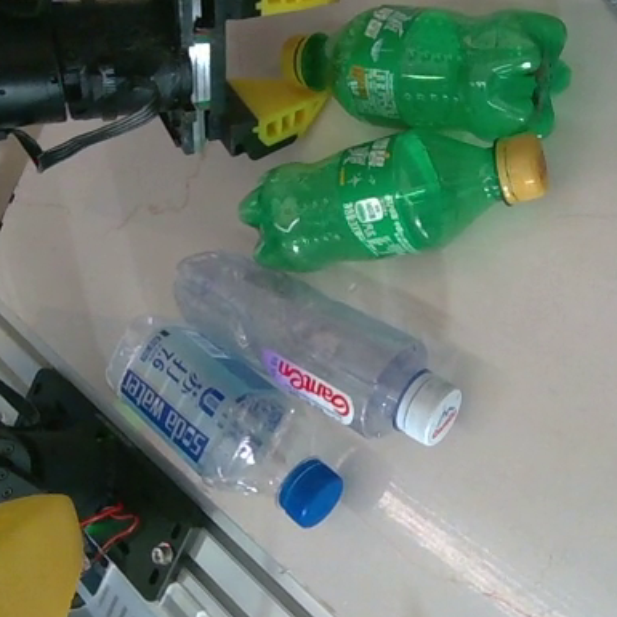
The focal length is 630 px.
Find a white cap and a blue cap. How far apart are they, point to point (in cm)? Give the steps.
White cap: pixel (430, 404), depth ≈ 29.2 cm
Blue cap: pixel (313, 487), depth ≈ 32.0 cm
Difference across the image ≈ 7.3 cm
Depth difference = 32.0 - 29.2 = 2.8 cm
Distance = sqrt(difference across the image^2 + depth difference^2) = sqrt(7.3^2 + 2.8^2) = 7.8 cm
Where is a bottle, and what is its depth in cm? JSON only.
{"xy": [359, 369], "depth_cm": 30.3}
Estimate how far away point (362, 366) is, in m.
0.30
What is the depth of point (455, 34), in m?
0.30
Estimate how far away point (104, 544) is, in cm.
42.0
